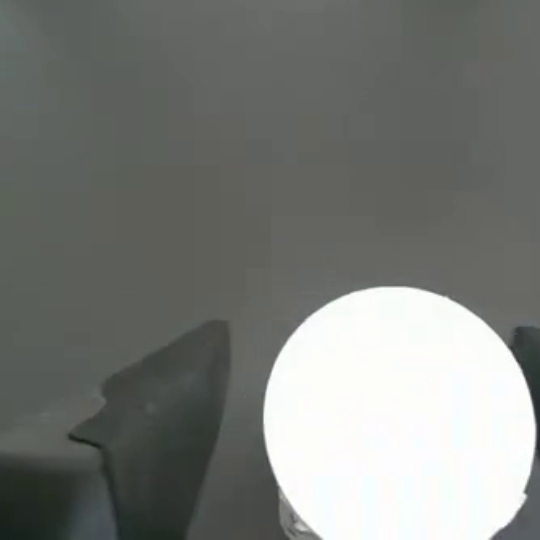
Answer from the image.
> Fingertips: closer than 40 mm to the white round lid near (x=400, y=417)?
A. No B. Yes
B
